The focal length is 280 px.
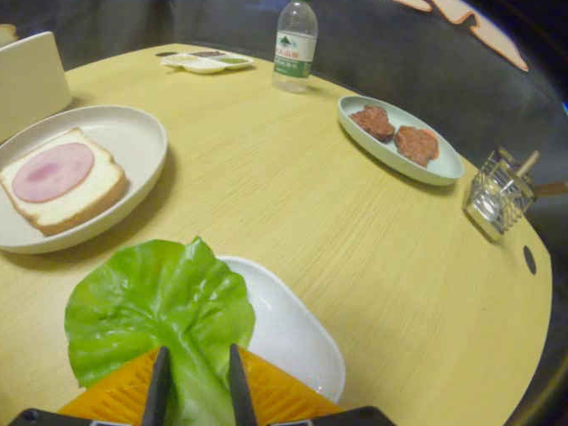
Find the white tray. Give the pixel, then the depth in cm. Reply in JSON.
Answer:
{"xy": [299, 330], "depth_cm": 16.1}

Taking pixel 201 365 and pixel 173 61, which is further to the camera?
pixel 173 61

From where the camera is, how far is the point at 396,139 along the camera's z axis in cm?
36.9

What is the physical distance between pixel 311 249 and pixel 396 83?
1.903 feet

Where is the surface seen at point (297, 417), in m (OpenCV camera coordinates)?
(0.012, 0.081, 0.073)

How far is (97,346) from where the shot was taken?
0.356 feet

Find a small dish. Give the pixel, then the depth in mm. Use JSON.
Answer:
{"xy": [207, 62], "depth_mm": 464}

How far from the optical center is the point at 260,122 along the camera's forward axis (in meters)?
0.341

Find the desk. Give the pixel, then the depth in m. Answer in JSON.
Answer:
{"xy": [332, 229], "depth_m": 0.240}

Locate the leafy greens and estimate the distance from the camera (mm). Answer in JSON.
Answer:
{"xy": [158, 306], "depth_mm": 137}

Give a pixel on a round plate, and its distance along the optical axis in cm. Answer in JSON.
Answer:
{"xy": [144, 144], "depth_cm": 24.3}

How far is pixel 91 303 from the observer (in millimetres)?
125

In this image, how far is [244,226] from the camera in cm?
22.1

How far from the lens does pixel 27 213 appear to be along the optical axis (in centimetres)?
14.9

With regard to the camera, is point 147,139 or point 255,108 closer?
point 147,139

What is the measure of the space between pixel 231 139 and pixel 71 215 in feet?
0.649

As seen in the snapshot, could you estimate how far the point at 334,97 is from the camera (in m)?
0.473

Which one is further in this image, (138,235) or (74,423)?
(138,235)

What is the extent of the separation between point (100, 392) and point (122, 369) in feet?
0.075

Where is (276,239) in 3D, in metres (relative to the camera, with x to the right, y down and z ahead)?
(-0.005, 0.024, 0.219)

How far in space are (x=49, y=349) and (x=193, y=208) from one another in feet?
0.565

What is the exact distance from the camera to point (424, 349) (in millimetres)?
182
